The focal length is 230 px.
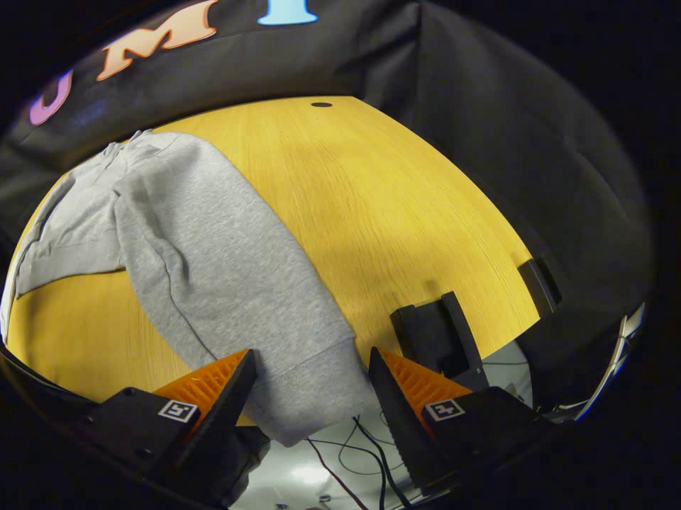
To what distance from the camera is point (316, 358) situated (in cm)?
13.6

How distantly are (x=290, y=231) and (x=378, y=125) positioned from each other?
13.53 inches

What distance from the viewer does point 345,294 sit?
0.567ft

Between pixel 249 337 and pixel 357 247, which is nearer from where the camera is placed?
pixel 249 337

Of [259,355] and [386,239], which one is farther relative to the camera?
[386,239]

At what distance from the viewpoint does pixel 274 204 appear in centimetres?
22.1

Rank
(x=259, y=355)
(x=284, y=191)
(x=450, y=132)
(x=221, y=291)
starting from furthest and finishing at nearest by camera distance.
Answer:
(x=450, y=132)
(x=284, y=191)
(x=221, y=291)
(x=259, y=355)

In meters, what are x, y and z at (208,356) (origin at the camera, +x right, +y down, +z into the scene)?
(-0.090, 0.081, 0.124)

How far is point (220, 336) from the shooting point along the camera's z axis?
0.446ft

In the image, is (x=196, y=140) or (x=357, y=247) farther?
(x=196, y=140)

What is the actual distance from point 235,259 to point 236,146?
0.798 ft

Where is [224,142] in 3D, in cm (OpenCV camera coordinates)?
(-19.0, -22.3, 30.7)

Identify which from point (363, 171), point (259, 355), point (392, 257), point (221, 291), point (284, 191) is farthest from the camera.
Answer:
point (363, 171)

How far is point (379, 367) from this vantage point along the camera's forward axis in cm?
12.3

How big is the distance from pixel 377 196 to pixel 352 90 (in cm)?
61.9

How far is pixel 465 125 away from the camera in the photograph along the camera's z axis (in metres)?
0.508

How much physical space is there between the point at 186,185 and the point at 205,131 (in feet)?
0.834

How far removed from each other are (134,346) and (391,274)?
0.776ft

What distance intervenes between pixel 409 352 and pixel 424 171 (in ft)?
0.881

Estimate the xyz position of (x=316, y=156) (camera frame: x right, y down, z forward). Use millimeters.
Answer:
(-29, -151, 281)

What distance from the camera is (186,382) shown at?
0.253ft

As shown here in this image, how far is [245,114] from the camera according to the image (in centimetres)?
40.3

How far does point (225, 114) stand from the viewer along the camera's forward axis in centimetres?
41.7
